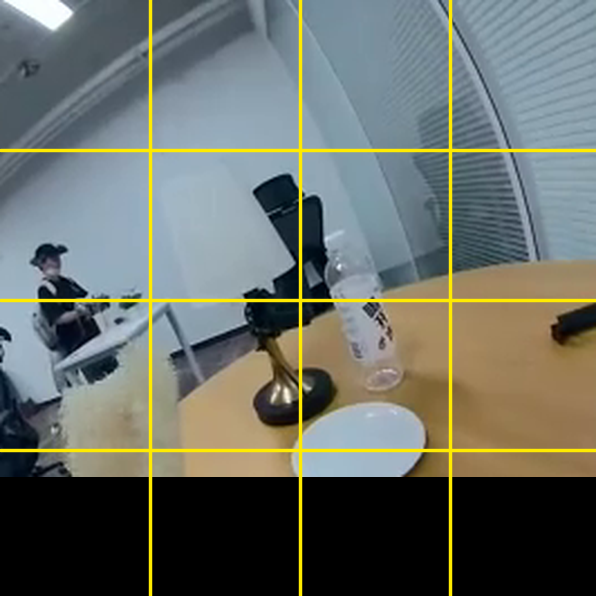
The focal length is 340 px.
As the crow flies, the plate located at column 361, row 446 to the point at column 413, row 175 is one hundred fifty-one centimetres.
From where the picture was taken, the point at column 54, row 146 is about three hundred twelve centimetres away.
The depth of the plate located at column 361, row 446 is thirty-six centimetres.
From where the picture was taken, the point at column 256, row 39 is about three hundred twenty-five centimetres away.
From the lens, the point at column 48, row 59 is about two hundred forty-four centimetres away.
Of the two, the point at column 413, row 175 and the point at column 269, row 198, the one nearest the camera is the point at column 413, row 175.
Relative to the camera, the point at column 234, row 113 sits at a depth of three hundred twenty-five centimetres.
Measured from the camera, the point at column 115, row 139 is three hundred eighteen centimetres away.
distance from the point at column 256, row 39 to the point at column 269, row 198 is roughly one hundred ninety-five centimetres
